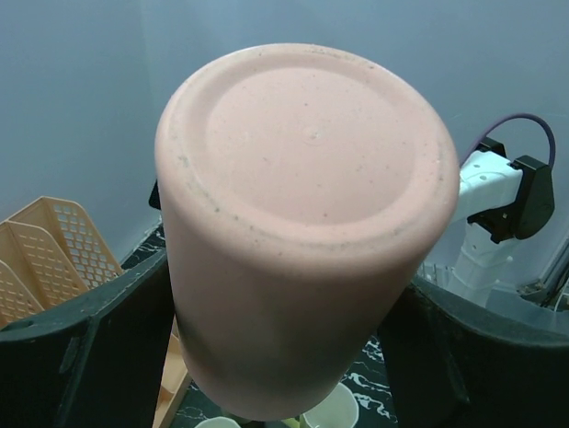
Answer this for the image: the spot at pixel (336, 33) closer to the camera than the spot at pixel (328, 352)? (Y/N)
N.

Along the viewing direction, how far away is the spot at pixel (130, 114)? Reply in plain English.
From the viewpoint of this photo, the spot at pixel (130, 114) is 87.3 cm away.

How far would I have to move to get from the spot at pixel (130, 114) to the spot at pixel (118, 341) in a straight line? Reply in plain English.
The Euclidean distance from the spot at pixel (130, 114) to the spot at pixel (118, 341) measures 89.4 cm.

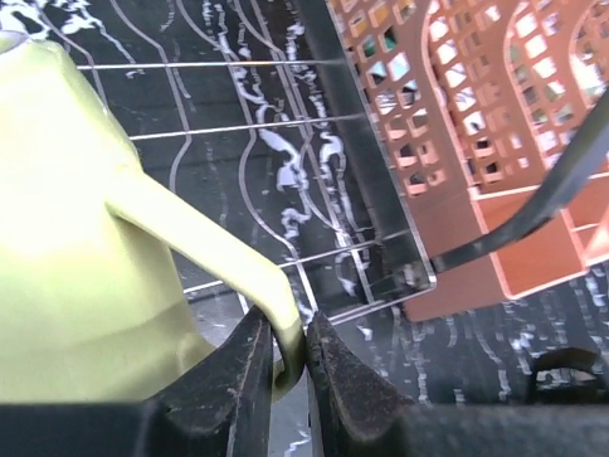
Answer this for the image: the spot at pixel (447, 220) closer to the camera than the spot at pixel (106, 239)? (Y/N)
N.

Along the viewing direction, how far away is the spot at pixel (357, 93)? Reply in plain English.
From the viewpoint of this photo, the spot at pixel (357, 93) is 30.1 cm away.

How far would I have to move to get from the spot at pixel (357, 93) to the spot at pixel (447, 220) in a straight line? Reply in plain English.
The Euclidean distance from the spot at pixel (357, 93) to the spot at pixel (447, 220) measures 9.5 cm.

